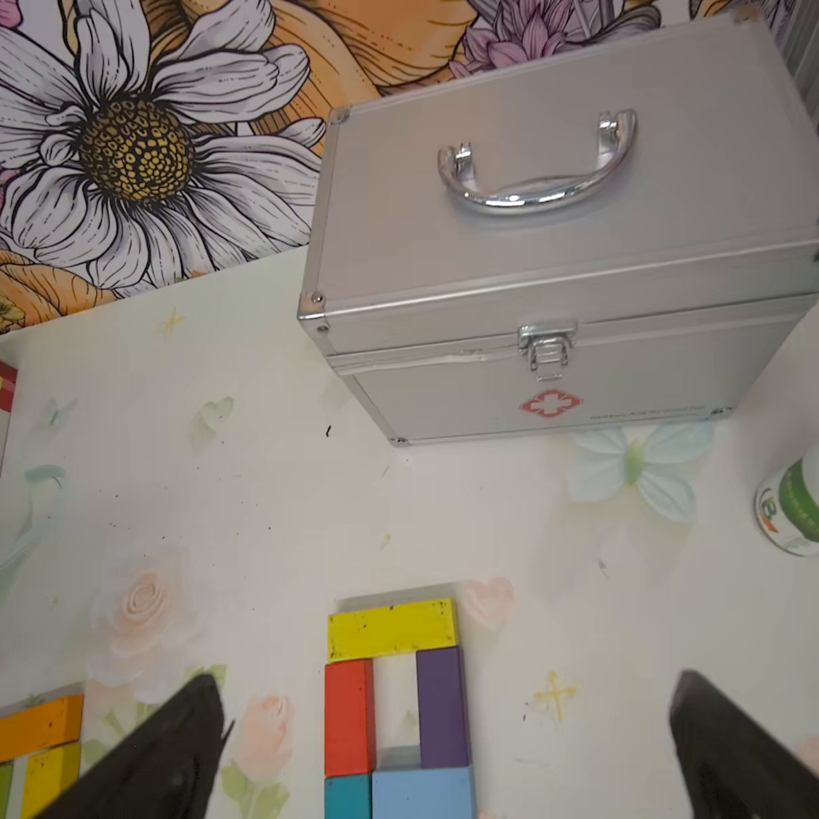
how much do i slide the jaws over and up or down so they're lined up on the purple block seen at column 442, row 708
No need to be exact. left 0 cm, then down 19 cm
For the fingers to point straight at the red block seen at column 348, row 716, how much horizontal and vertical travel is needed? No need to be exact. left 6 cm, then down 20 cm
Report fingertip-to-yellow block seen at column 390, row 627 range. No need to be exact. 24 cm
Along the approach direction, how far must the gripper still advance to reach the red block seen at column 348, row 716? No need to be exact. 12 cm
Distance the end effector must still advance to draw level with the purple block seen at column 442, row 708? No need to be exact. 12 cm
